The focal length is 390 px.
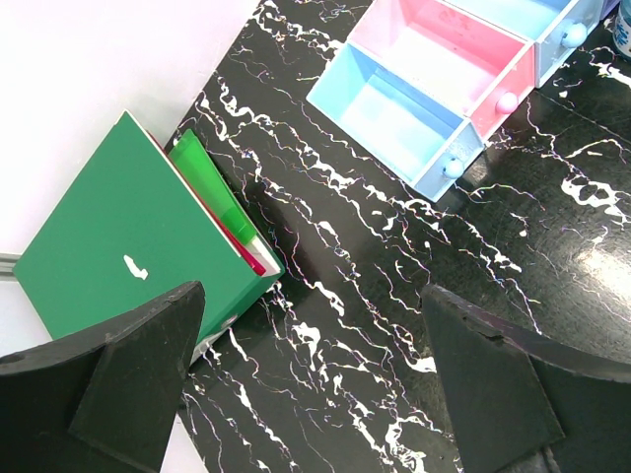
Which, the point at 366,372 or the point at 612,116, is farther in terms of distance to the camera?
the point at 366,372

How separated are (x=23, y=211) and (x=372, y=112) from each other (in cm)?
52.1

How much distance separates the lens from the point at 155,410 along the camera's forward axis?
0.107m

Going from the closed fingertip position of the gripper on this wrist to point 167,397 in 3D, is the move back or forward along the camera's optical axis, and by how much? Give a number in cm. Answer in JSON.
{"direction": "back", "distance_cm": 3.3}

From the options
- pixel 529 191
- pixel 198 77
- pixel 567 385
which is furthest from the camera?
pixel 198 77

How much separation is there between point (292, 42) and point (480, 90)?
0.912ft

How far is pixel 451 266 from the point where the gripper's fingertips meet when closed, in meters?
0.275

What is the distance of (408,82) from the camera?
1.207 feet

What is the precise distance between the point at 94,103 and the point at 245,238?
286mm

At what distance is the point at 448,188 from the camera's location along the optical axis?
1.292 ft

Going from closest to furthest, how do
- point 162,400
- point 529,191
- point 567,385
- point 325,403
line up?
1. point 567,385
2. point 162,400
3. point 529,191
4. point 325,403

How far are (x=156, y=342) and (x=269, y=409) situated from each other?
404 mm

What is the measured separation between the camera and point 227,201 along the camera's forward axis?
0.530 metres

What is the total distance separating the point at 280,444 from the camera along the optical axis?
45.4cm

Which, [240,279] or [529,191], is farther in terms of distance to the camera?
[240,279]

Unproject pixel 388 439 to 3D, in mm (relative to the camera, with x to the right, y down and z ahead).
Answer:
(74, 206, 393)

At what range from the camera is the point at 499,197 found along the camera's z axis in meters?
0.374

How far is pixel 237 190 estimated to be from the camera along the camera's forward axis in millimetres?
548

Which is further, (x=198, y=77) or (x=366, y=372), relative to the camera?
(x=198, y=77)

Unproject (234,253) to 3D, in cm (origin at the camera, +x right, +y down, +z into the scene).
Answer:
(-9.1, 1.5, 42.5)

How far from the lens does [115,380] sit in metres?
0.086

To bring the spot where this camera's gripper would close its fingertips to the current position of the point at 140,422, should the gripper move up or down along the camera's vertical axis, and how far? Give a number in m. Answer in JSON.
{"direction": "down", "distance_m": 0.028}

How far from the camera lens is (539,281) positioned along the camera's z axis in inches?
13.64

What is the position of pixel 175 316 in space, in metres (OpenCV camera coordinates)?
(-0.045, 0.024, 0.121)

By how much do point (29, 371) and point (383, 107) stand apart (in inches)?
17.34

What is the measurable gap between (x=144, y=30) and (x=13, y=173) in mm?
264

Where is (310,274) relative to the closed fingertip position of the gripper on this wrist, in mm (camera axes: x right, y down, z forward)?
(-6, 22, 319)
